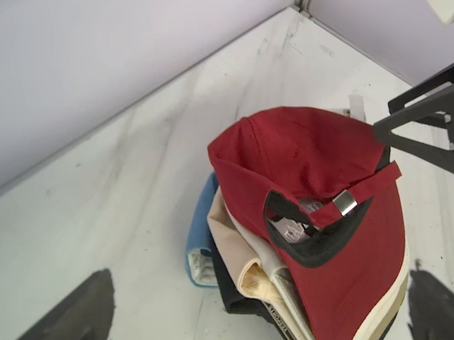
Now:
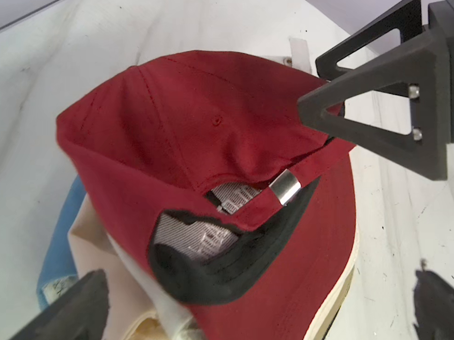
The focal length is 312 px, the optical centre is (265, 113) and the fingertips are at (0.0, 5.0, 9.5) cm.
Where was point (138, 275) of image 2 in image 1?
[249, 238]
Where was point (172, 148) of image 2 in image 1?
[266, 170]
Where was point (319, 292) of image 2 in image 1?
[375, 292]
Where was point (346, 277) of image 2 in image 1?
[400, 285]
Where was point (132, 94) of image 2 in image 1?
[244, 134]
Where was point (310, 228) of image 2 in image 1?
[365, 238]
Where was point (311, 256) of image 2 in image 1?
[366, 259]
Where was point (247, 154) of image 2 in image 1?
[317, 178]
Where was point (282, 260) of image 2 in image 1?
[343, 255]
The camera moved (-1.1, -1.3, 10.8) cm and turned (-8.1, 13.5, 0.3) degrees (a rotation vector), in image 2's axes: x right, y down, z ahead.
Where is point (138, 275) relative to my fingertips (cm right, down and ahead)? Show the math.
In image 1: (249, 238)
Lens distortion: small
Without the rotation = (249, 238) rotated by (8.1, -13.5, -0.3) degrees = (176, 193)
Parallax in y = 193 − 275 = -82 px
Pixels from centre = 193 − 113 = 80 px
Depth = (focal length × move down − pixels from centre × move ahead) ÷ parallax = (312 × (-1.3) − 80 × 10.8) ÷ (-82) = (-405.6 − 864) ÷ (-82) = -1269.6 ÷ (-82) = 15.5 cm
Right of the camera ≈ -6.3 cm
Down from the camera ≈ 7.5 cm
Offset = (right, down, depth) − fingertips = (-6.3, 7.5, 15.5) − (0.0, 5.0, 9.5) = (-6.3, 2.5, 6.0) cm
Between the fingers? no
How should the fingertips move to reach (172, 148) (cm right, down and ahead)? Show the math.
In image 1: (266, 170)
Lens distortion: small, but non-square pixels can throw off triangulation
Depth by eye ≈ 21.4 cm
Right of the camera ≈ -6.4 cm
Down from the camera ≈ 2.2 cm
Offset = (right, down, depth) − fingertips = (-6.4, 2.2, 21.4) − (0.0, 5.0, 9.5) = (-6.4, -2.8, 11.9) cm
Between the fingers? no
